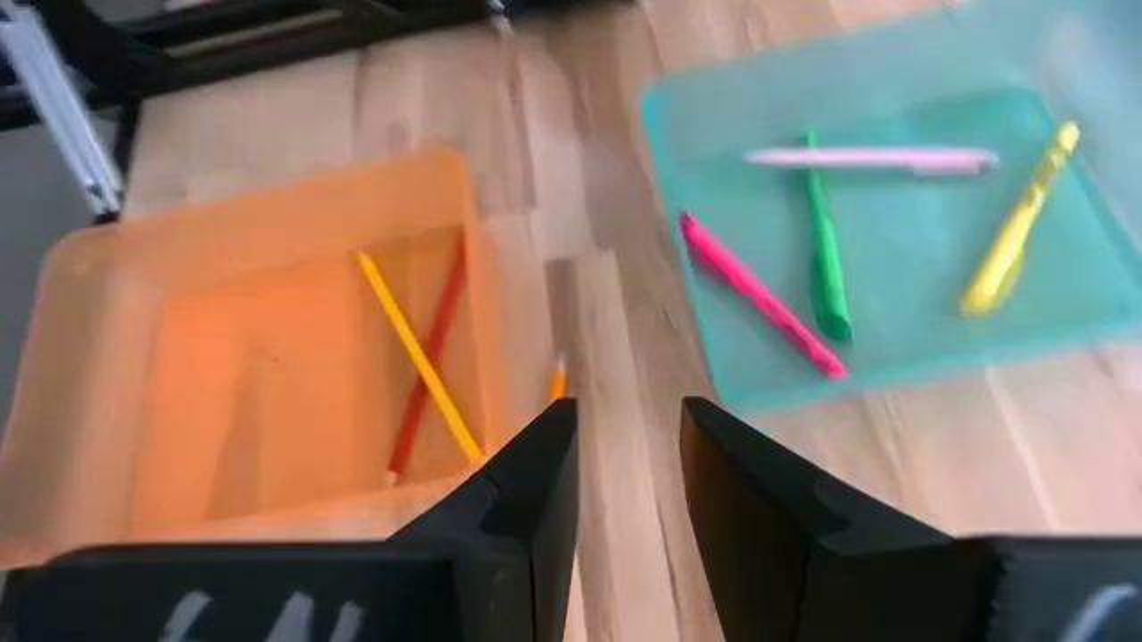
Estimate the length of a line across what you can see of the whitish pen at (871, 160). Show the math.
True span ≈ 14.5 cm
Endpoints: (748, 160), (996, 160)
Span in the image = 996 − 748 = 248 px
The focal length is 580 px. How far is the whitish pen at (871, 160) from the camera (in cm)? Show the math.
Depth = focal length × true span ÷ span in the image = 580 × 14.5 ÷ 248 = 33.9 cm
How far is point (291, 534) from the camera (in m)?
0.320
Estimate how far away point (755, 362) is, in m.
0.321
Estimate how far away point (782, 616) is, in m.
0.065
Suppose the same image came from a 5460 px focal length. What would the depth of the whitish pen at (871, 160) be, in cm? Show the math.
Depth = focal length × true span ÷ span in the image = 5460 × 14.5 ÷ 248 = 319.2 cm
